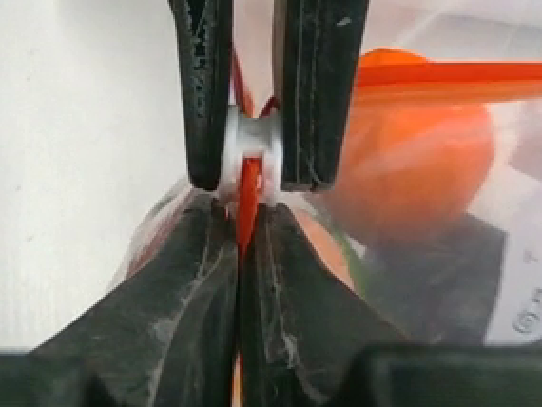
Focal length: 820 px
Query: The surface at <324, 274> and the surface at <151, 147>: how much farther off is the second one?
Result: 0.339 m.
Query: How far into the scene is the surface at <14, 156>, counting from the camera?
Result: 0.430 m.
Query: Determine the additional camera distance of the surface at <242, 179> over the surface at <174, 350>.
Result: 0.042 m.
Query: is the surface at <251, 149> more distant from the lens than the surface at <103, 229>
Reply YES or NO.
Result: NO.
Query: Say how far the surface at <324, 274> is from the surface at <151, 147>.
Result: 0.349 m.
